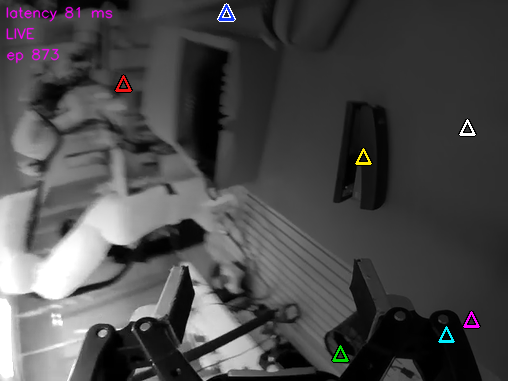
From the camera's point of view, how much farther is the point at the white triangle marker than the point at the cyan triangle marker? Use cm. 13.3 cm
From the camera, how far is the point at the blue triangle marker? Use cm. 46.8 cm
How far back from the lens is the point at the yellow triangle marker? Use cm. 28.8 cm
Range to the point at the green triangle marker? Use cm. 49.8 cm
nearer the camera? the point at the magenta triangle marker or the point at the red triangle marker The point at the magenta triangle marker
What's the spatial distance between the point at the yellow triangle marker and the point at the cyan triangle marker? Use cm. 23.7 cm
